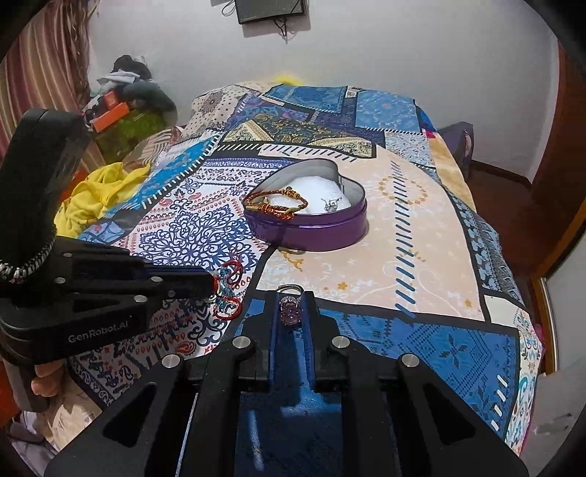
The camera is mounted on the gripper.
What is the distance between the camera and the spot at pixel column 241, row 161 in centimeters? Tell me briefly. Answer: Close to 29.5 centimetres.
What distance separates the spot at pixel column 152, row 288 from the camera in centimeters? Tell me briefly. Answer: Close to 10.9 centimetres.
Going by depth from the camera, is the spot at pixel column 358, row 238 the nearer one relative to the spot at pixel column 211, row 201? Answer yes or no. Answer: Yes.
